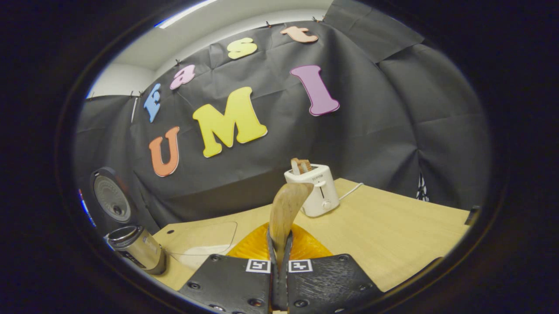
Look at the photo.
how far apart the white toaster seen at <315, 194> and the wooden spoon seen at <284, 209>
Options: 6.2 inches | 26.9 inches | 55.9 inches | 13.0 inches
13.0 inches
how far apart the point at <180, 147> and the point at <287, 89>
Options: 15.6 inches | 25.1 inches
25.1 inches
how far apart the point at <308, 124> and the point at <235, 186>
Options: 9.0 inches | 18.1 inches
18.1 inches
how far apart the point at <164, 117> and the point at <381, 158>
Options: 24.0 inches | 11.8 inches | 5.8 inches | 49.0 inches
49.0 inches
What's the front-to-back distance from the wooden spoon seen at <284, 209> to the white toaster seen at <315, 194>, relative to the camera?
Options: 2.6 inches | 12.1 inches | 26.0 inches | 5.6 inches
12.1 inches
Is the point at <172, 203> at less than 10 inches from the camera?
Options: Yes | No
No
distance from camera to the point at <235, 186>?
Options: 25.7 inches | 268.0 inches | 56.1 inches | 122.6 inches
25.7 inches
The point at <287, 89> is how far from the camera?
Options: 5.2 inches | 22.4 inches | 10.8 inches
22.4 inches
